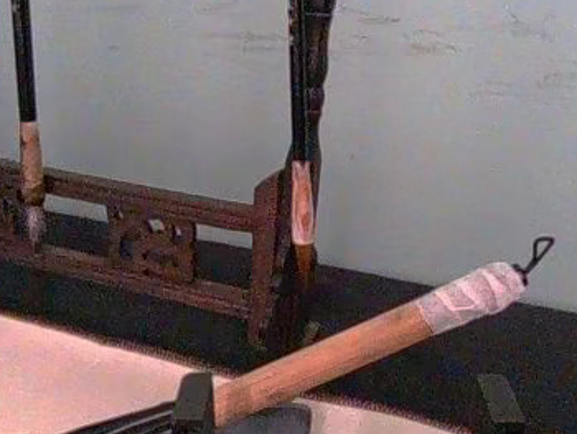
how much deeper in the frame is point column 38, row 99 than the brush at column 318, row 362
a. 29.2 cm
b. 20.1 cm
a
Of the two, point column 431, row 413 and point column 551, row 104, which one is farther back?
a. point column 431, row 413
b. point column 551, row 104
b
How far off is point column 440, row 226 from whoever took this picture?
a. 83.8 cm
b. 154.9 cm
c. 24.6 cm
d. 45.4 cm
d
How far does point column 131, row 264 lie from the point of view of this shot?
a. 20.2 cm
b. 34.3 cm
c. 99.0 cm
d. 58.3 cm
b
